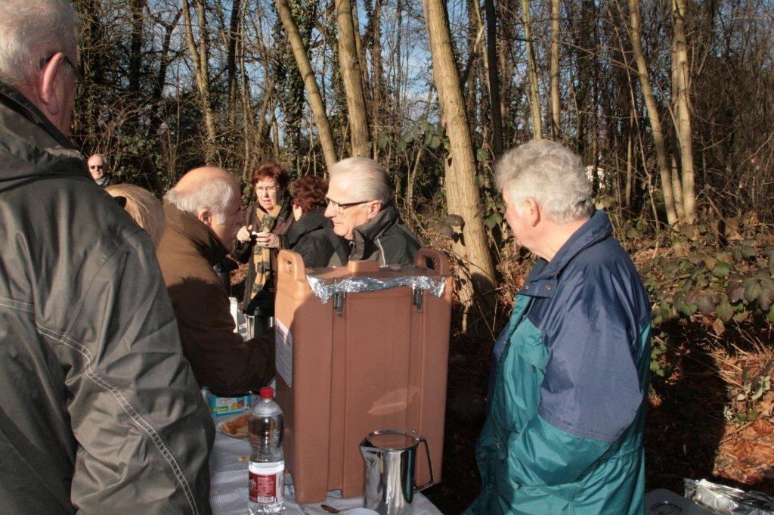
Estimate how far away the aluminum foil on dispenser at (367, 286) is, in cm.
150.7
